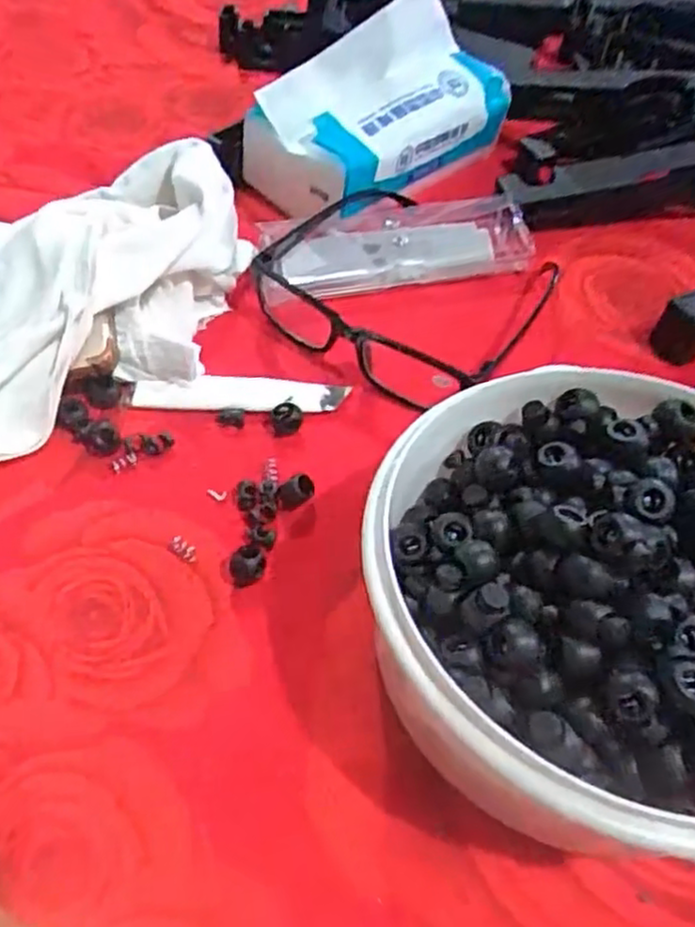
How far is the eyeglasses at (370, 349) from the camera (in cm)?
40.5
